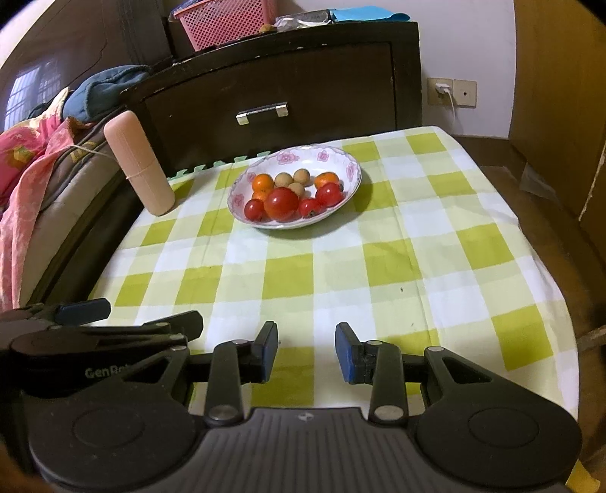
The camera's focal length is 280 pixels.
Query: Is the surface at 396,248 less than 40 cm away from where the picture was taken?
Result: yes
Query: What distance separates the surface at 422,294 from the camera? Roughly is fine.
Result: 25 cm
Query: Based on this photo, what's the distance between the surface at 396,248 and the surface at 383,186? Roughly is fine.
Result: 11 cm
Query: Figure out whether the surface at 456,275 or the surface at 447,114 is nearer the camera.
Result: the surface at 456,275
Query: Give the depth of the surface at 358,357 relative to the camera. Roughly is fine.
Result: 10 cm
